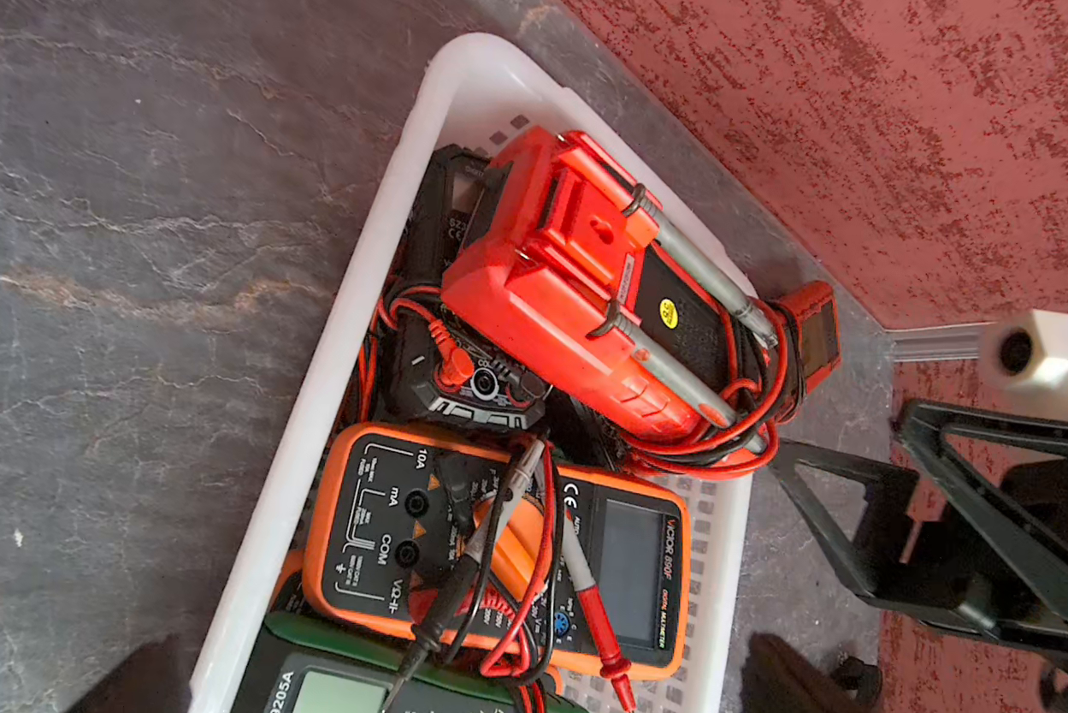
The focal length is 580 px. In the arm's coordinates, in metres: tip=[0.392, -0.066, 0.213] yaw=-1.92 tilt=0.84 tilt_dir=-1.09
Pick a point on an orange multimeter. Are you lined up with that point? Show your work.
Orange multimeter: pixel (405, 488)
Going straight down, the gripper lands at: (268, 555)
Gap right in the image ≈ 0.067 m
Gap up in the image ≈ 0.009 m
Image right, in the arm's axes = (cos(yaw), sin(yaw)) = (cos(-1.92), sin(-1.92)) = (-0.342, -0.940)
Image up, in the arm's axes = (-sin(yaw), cos(yaw)) = (0.940, -0.342)
Move = gap right × image right + gap up × image up = 0.067 × (-0.342, -0.940) + 0.009 × (0.940, -0.342) = (-0.014, -0.066) m
Goal = tip + move = (0.392, -0.066) + (-0.014, -0.066) = (0.378, -0.132) m
Length of the move = √((-0.014)² + (-0.066)²) = 0.067 m
Lined up (within 0.02 m)? 0.067 ≥ 0.02, so no
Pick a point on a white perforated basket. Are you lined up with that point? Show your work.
White perforated basket: pixel (485, 92)
Going straight down, the gripper lands at: (268, 555)
Gap right in the image ≈ 0.090 m
Gap up in the image ≈ 0.166 m
Image right, in the arm's axes = (cos(yaw), sin(yaw)) = (cos(-1.92), sin(-1.92)) = (-0.342, -0.940)
Image up, in the arm's axes = (-sin(yaw), cos(yaw)) = (0.940, -0.342)
Move = gap right × image right + gap up × image up = 0.090 × (-0.342, -0.940) + 0.166 × (0.940, -0.342) = (0.125, -0.141) m
Goal = tip + move = (0.392, -0.066) + (0.125, -0.141) = (0.517, -0.207) m
Length of the move = √(0.125² + (-0.141)²) = 0.188 m
Lined up (within 0.02 m)? 0.188 ≥ 0.02, so no
